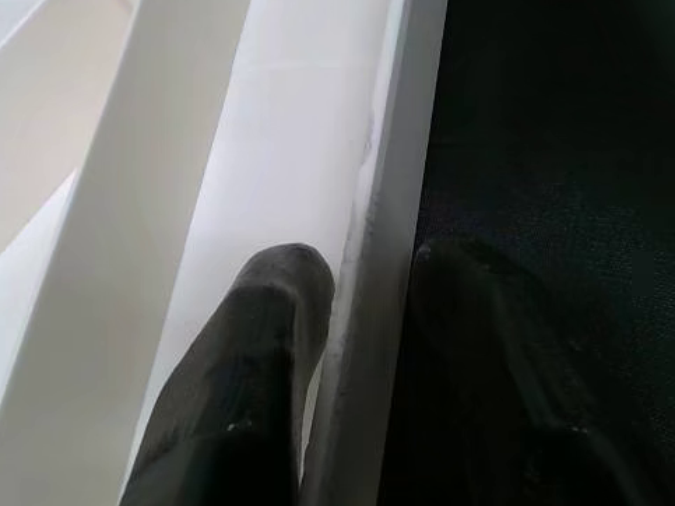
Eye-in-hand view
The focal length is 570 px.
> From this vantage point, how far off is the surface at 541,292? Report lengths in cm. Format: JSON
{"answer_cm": 8.3}
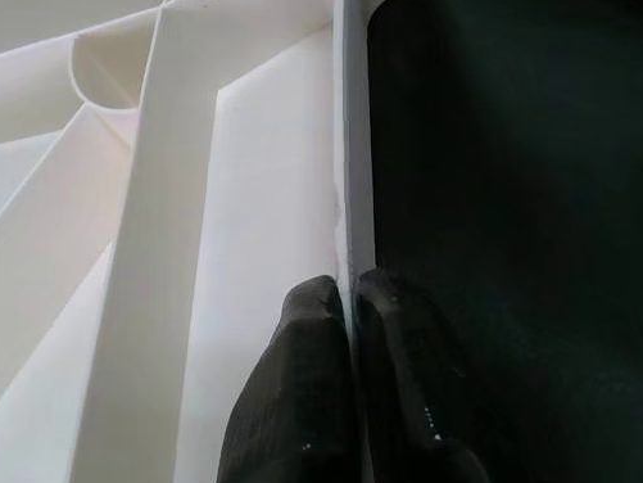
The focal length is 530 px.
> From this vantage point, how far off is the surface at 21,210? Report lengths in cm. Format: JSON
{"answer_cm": 14.3}
